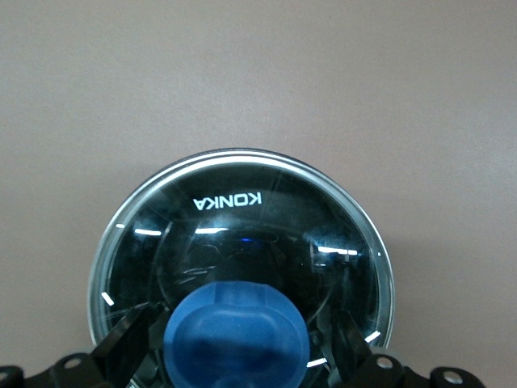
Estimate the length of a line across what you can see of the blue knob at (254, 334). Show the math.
Real size ≈ 6.0 cm
Opposite edges: (164, 334), (307, 334)
Size in the image = 307 - 164 = 143 px
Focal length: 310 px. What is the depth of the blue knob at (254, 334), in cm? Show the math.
Distance = focal length · real size / size in the image = 310 · 6.0 / 143 = 13.0 cm
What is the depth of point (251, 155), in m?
0.167
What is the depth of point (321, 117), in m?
0.252
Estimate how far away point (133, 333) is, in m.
0.133
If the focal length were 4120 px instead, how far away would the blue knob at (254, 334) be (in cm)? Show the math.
Distance = focal length · real size / size in the image = 4120 · 6.0 / 143 = 172.9 cm
